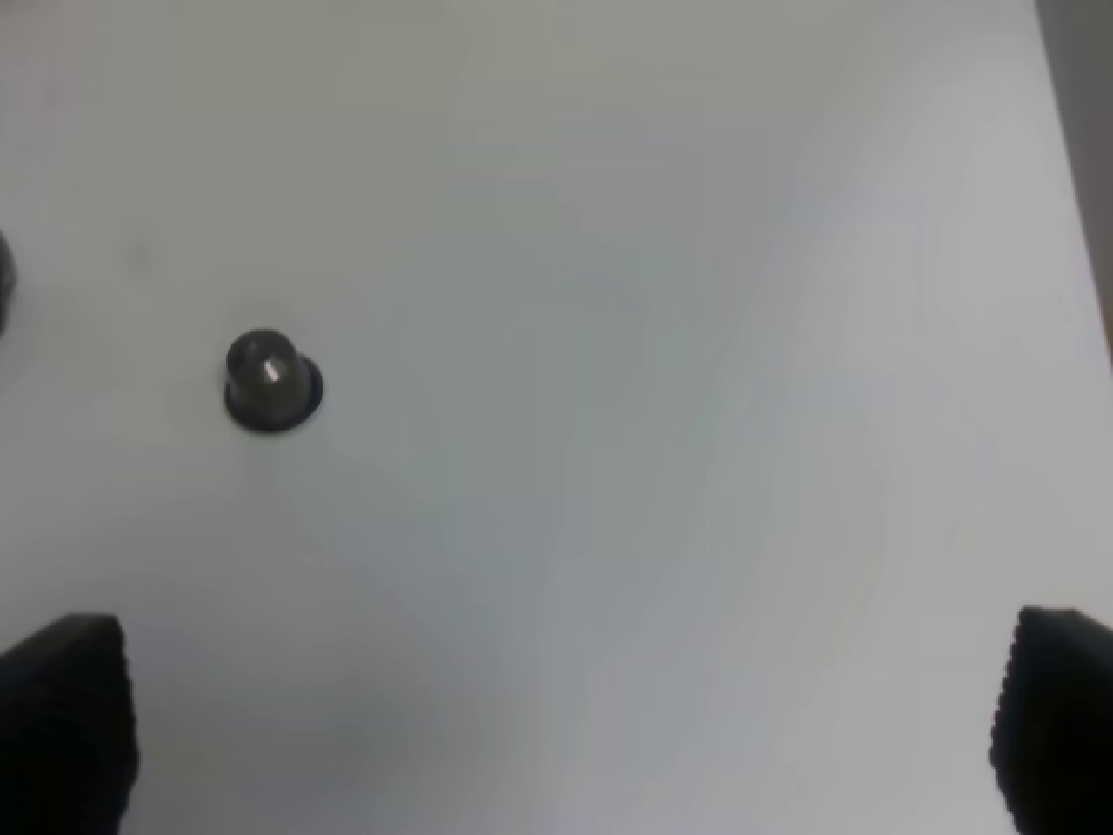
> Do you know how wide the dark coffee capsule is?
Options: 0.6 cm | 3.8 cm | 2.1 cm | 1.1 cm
3.8 cm
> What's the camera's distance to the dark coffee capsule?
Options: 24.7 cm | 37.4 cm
37.4 cm
